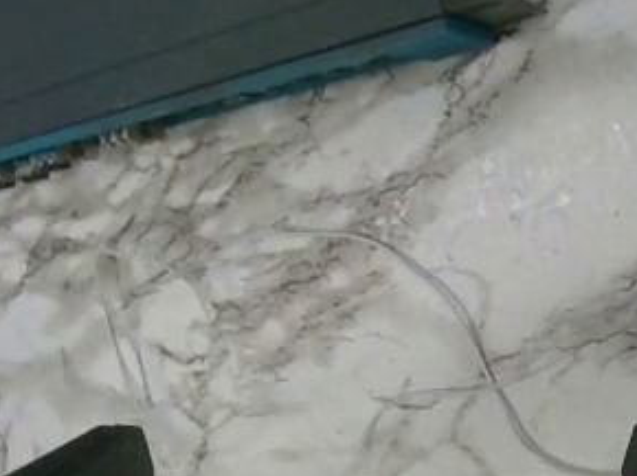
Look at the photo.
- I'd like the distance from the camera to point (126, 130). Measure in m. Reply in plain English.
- From the lens, point (126, 130) is about 0.355 metres away.
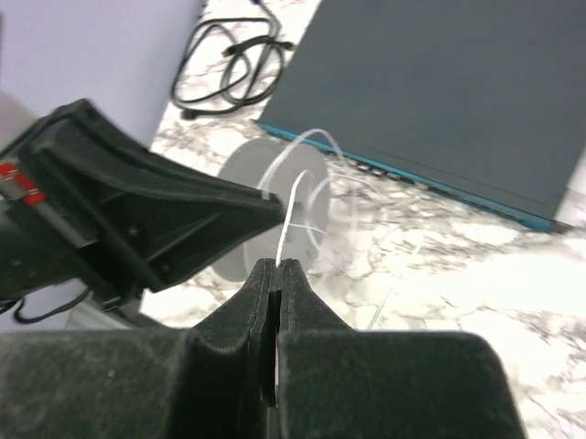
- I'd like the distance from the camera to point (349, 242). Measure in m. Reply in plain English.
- From the lens, point (349, 242) is about 0.533 metres away.
